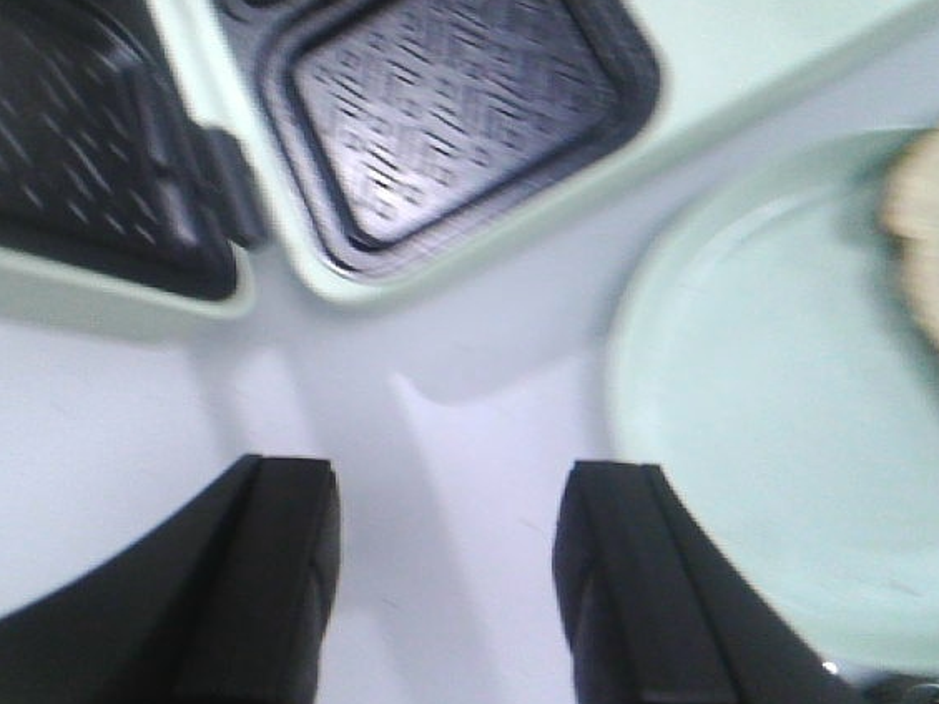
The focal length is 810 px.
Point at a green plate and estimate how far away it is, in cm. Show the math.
Position in the image: (775, 376)
Edge pixels: (739, 180), (850, 661)
Span in pixels = √((850 − 739)² + (661 − 180)²) = 494 px
True span ≈ 16.6 cm
Distance = focal length × true span ÷ span in pixels = 810 × 16.6 ÷ 494 = 27.2 cm
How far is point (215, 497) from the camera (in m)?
0.10
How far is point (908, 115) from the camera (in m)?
0.31
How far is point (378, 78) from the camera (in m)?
0.32
